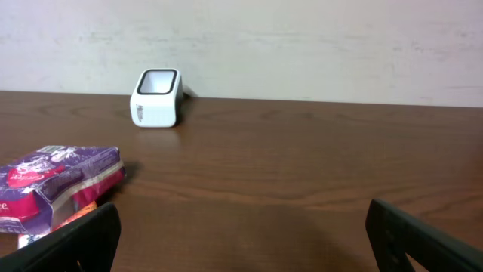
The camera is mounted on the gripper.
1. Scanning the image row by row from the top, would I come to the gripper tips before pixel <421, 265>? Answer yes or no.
Yes.
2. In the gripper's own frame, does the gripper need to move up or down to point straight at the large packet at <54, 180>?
The gripper should go down.
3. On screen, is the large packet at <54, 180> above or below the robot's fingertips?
The large packet at <54, 180> appears above the robot's fingertips in the photo.
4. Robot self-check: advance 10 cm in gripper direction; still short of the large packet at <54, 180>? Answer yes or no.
yes
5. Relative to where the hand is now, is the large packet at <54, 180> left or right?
Should be left.
